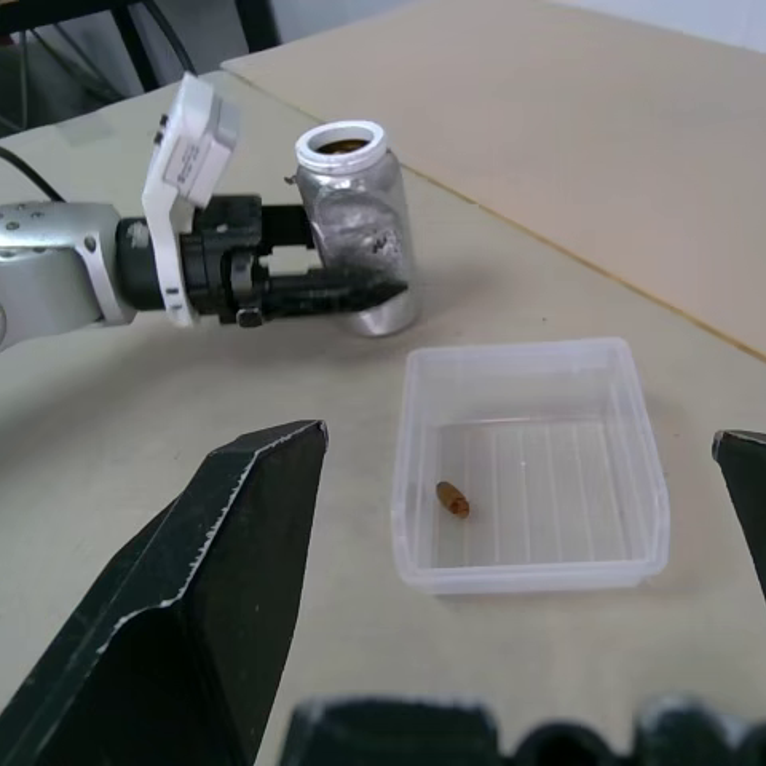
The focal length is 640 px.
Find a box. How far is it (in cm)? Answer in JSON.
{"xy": [536, 430], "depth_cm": 30.5}
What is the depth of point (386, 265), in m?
0.34
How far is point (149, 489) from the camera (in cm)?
29.5
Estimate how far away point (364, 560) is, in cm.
26.2
